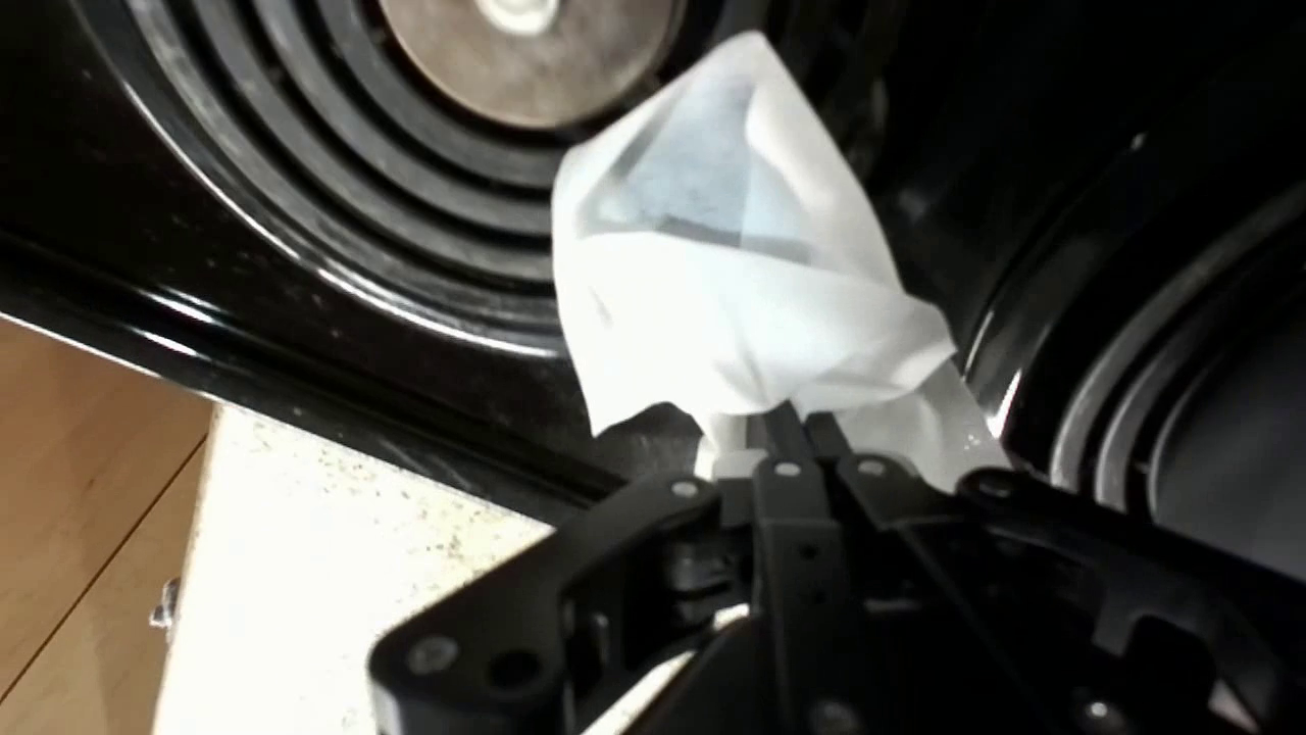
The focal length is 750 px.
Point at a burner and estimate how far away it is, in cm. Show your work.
Pixel: (537, 75)
Edges: (414, 64), (656, 64)
Span in the image = 656 - 414 = 242 px
Actual span: about 4.6 cm
Depth = focal length * actual span / span in the image = 750 * 4.6 / 242 = 14.3 cm
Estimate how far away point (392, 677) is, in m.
0.08
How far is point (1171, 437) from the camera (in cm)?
18.1
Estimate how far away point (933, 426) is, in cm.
16.4
